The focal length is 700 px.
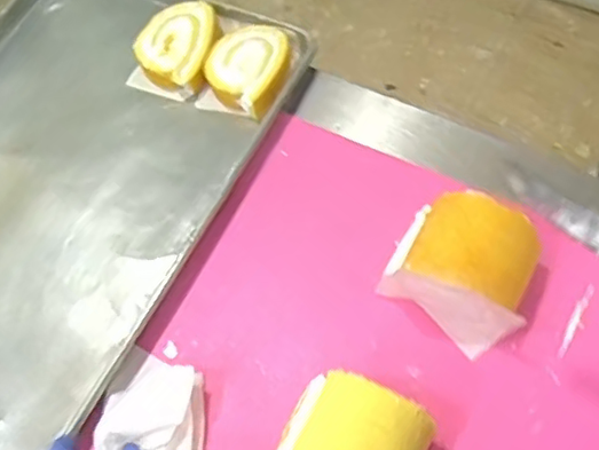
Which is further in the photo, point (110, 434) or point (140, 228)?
point (140, 228)

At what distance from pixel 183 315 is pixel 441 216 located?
0.265m

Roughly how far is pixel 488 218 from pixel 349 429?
8.61 inches

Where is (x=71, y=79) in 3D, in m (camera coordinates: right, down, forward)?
(-0.275, -0.175, 0.841)

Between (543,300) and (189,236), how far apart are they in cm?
35.2

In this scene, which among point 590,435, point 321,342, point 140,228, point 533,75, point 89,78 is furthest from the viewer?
point 533,75

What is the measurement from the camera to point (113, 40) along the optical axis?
0.859 meters

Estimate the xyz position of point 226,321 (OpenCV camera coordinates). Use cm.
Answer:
(-7.1, 9.3, 68.1)

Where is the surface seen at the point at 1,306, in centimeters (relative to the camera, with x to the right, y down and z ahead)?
(-30.9, 8.4, 72.8)

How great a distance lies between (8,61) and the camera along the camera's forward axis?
34.24 inches

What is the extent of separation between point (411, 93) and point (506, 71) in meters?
0.223

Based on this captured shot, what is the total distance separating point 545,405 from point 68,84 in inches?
24.97

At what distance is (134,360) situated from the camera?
67.4cm

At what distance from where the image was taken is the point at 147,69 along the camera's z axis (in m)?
0.799

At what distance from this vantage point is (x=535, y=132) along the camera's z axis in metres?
1.547

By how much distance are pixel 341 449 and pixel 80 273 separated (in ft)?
1.145

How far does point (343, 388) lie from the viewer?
0.560 meters

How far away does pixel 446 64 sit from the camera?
64.54 inches

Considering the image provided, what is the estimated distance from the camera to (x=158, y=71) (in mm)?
791

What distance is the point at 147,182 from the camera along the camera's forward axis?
30.18 inches

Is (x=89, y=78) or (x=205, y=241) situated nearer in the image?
(x=205, y=241)

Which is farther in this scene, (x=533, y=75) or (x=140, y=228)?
(x=533, y=75)

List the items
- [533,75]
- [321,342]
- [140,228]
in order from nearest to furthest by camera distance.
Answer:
[321,342], [140,228], [533,75]
